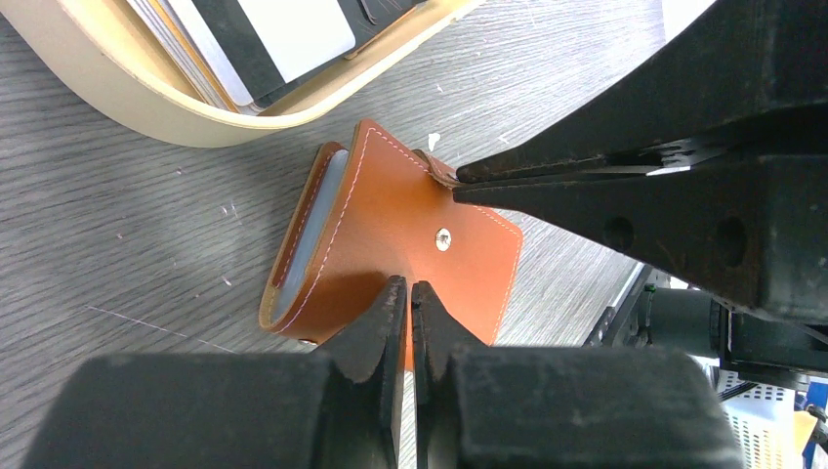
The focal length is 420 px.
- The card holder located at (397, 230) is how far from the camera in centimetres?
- Close to 14.8 centimetres.
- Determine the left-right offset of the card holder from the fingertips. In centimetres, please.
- 0.3 centimetres left to line up with the card holder.
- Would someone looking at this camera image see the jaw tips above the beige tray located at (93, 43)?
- No.
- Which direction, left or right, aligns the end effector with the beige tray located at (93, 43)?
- Looks like left.
